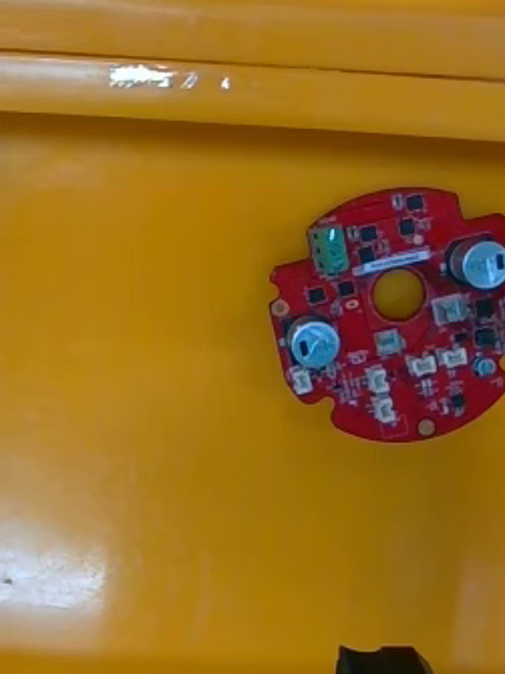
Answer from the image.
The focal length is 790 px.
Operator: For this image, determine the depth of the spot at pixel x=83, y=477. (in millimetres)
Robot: About 308 millimetres from the camera.
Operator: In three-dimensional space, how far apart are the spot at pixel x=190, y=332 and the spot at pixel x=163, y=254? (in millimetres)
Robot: Straight line: 31 millimetres.
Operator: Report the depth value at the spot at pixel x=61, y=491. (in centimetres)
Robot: That's 30.9 centimetres.
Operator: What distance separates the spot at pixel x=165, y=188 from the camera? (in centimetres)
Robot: The depth is 27.3 centimetres.
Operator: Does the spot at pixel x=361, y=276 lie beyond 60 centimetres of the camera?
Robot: No
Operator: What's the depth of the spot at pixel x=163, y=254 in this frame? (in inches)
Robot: It's 11.1 inches away.
